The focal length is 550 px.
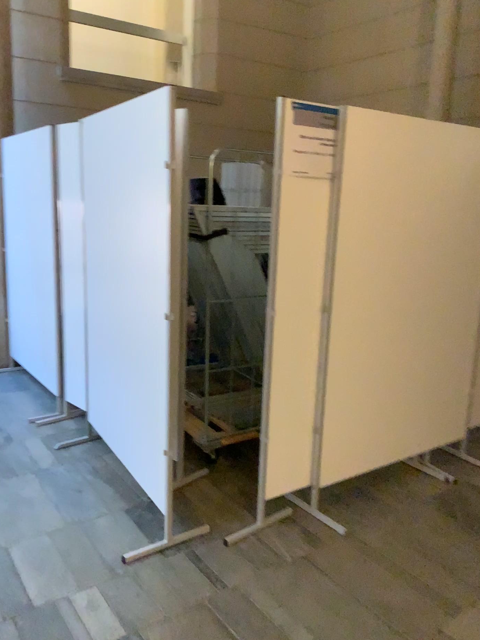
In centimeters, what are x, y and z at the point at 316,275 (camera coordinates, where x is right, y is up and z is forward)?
(35, 20, 248)

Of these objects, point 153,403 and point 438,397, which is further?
point 438,397

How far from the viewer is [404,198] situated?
272cm

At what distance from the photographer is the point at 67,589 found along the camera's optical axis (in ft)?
7.11

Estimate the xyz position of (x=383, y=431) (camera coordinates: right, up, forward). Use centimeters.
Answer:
(78, -61, 301)

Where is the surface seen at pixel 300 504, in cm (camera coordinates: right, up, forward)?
(30, -91, 274)

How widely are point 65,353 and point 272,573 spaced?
213 centimetres

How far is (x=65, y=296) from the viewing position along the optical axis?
3.63 meters

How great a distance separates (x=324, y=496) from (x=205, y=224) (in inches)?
61.6

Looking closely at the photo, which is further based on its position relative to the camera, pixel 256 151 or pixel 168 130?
pixel 256 151

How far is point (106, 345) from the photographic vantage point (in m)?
3.01

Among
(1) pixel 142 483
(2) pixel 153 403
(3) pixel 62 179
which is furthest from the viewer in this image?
(3) pixel 62 179

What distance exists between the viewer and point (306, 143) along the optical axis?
92.1 inches

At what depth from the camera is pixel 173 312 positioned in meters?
2.61

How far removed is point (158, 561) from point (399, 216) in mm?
1948

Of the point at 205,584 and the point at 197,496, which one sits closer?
the point at 205,584

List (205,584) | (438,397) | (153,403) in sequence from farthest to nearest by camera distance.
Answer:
1. (438,397)
2. (153,403)
3. (205,584)

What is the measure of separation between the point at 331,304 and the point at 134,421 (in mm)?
1111

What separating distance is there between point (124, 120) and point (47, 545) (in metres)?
1.91

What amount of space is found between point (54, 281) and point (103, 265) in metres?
0.90

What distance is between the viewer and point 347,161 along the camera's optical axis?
247cm

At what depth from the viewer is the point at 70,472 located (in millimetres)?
3047

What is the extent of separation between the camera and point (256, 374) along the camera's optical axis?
3.31 meters
